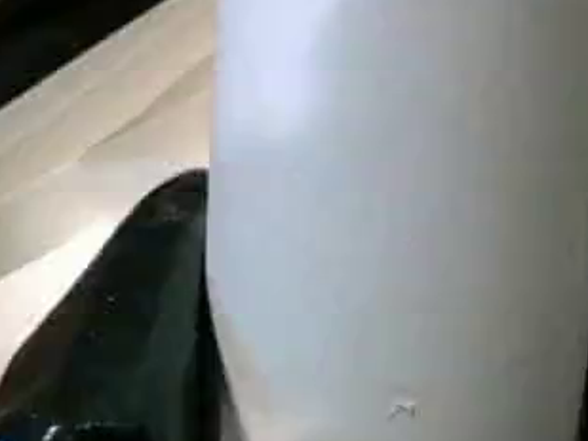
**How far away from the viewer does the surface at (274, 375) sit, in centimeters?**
7.3 centimeters

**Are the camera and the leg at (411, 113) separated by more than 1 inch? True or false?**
True

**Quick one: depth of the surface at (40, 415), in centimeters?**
6.5 centimeters

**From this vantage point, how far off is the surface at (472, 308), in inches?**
2.7 inches

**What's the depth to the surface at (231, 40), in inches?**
2.9 inches

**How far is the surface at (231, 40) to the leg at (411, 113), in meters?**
0.022 meters

